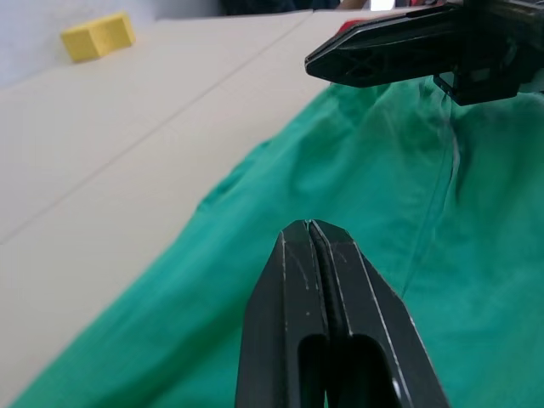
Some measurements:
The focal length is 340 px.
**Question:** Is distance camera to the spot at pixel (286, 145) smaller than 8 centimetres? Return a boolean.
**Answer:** false

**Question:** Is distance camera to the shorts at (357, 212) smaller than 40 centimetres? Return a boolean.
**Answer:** true

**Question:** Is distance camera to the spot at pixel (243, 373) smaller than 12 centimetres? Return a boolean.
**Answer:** true

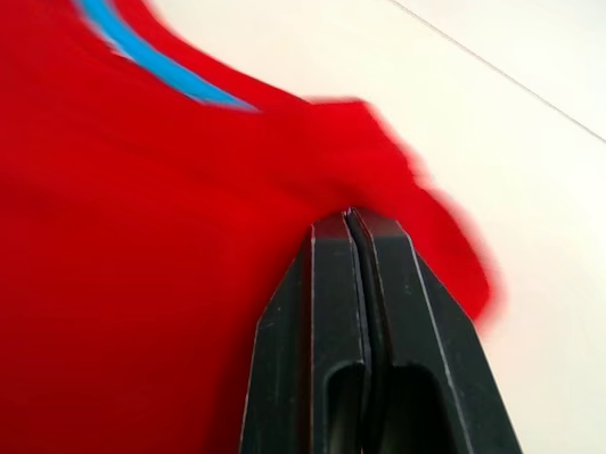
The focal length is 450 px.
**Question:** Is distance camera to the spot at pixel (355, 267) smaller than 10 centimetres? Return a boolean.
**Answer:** true

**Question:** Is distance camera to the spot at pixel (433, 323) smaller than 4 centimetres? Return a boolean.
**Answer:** false

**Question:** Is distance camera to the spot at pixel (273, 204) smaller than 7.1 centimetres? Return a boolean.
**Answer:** false

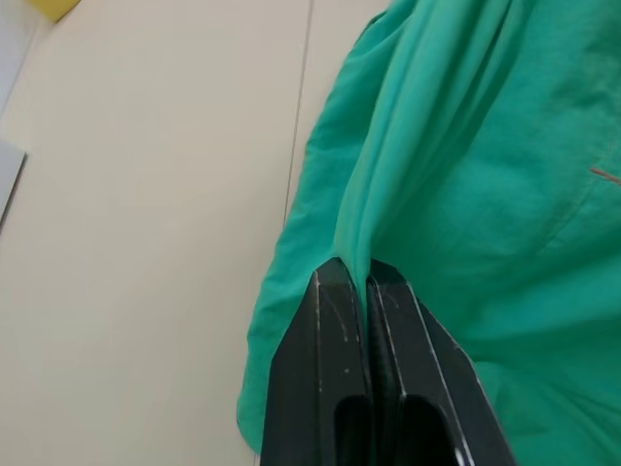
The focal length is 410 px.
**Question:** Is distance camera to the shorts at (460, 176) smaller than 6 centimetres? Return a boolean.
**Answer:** false

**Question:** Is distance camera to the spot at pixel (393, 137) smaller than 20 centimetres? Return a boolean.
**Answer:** true

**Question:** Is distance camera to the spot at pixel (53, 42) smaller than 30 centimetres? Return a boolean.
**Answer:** false

